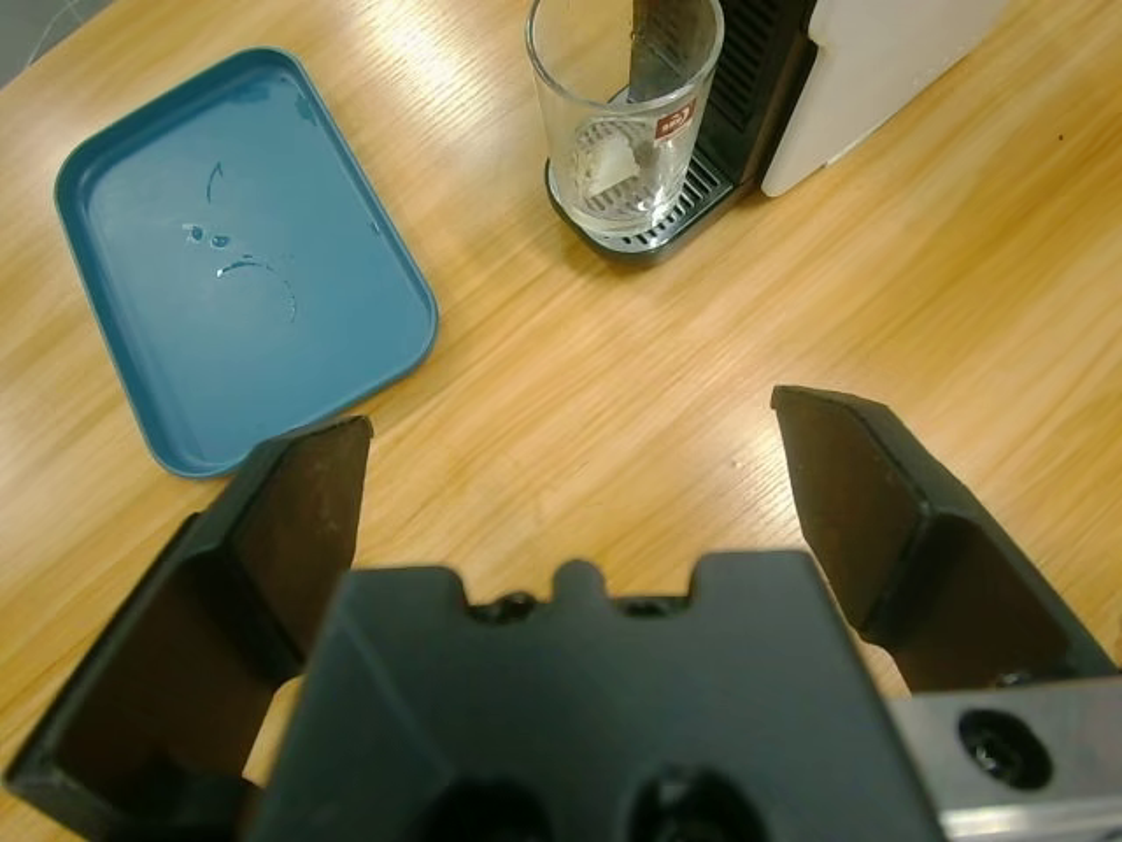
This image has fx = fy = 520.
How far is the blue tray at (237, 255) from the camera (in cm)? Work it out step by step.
Real span ~ 17.1 cm
Edge pixels: (103, 334), (370, 186)
Apparent span = sqrt((370 - 103)**2 + (334 - 186)**2) = 305 px
Distance = focal length * real span / apparent span = 520 * 17.1 / 305 = 29.2 cm
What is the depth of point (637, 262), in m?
0.273
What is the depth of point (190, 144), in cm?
31.5
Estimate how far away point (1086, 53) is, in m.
0.299
